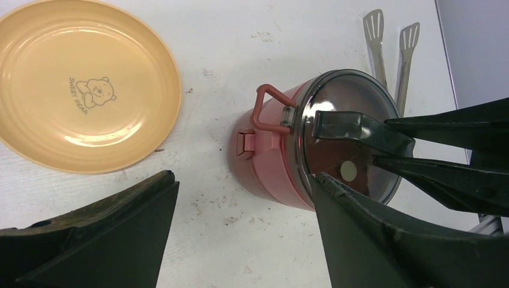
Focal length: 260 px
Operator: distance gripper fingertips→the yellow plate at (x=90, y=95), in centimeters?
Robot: 25.9 cm.
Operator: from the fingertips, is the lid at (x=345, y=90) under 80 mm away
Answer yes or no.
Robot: No.
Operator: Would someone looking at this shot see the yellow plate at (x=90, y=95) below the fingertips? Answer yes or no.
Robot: No.
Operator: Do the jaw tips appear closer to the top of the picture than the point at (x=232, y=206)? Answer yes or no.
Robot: Yes.
